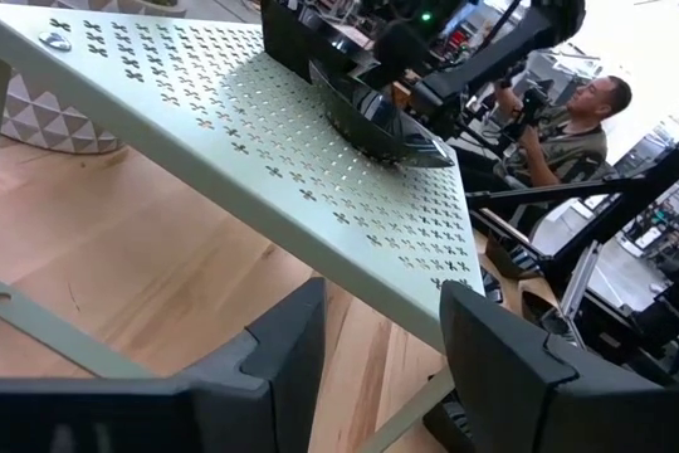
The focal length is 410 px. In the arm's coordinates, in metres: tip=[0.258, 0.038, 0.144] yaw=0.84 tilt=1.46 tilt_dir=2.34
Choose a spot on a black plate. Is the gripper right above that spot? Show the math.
Black plate: at (375, 126)
Spot straight below the gripper: below the picture
Gap right in the picture ~ -0.007 m
Gap up in the picture ~ 0.137 m
Picture right, in the arm's axes = (cos(yaw), sin(yaw)) = (cos(0.84), sin(0.84)) = (0.667, 0.745)
Picture up, in the arm's axes = (-sin(yaw), cos(yaw)) = (-0.745, 0.667)
Move = gap right * picture right + gap up * picture up = -0.007 * (0.667, 0.745) + 0.137 * (-0.745, 0.667) = (-0.107, 0.086) m
Target = tip + move = (0.258, 0.038) + (-0.107, 0.086) = (0.151, 0.124) m
Distance to move = sqrt((-0.107)**2 + 0.086**2) = 0.137 m
Lined up (within 0.02 m)? 0.137 >= 0.02, so no
